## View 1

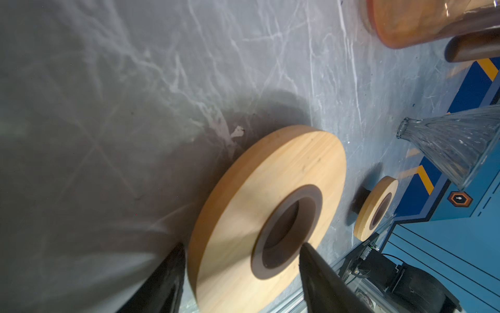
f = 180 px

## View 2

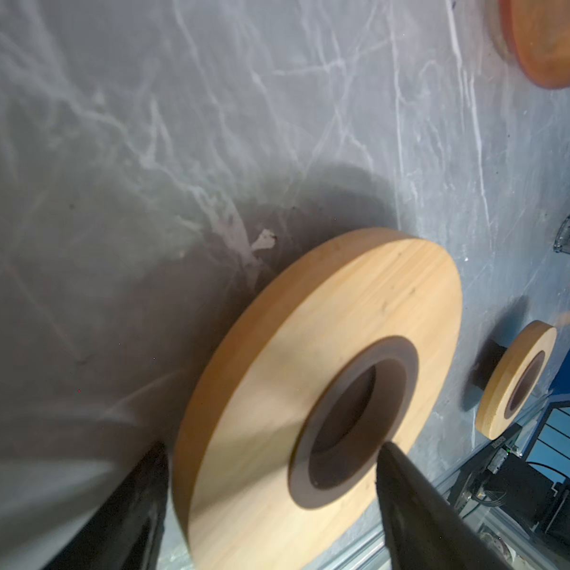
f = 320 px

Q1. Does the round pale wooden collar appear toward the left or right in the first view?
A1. right

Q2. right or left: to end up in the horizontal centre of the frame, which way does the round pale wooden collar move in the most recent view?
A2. left

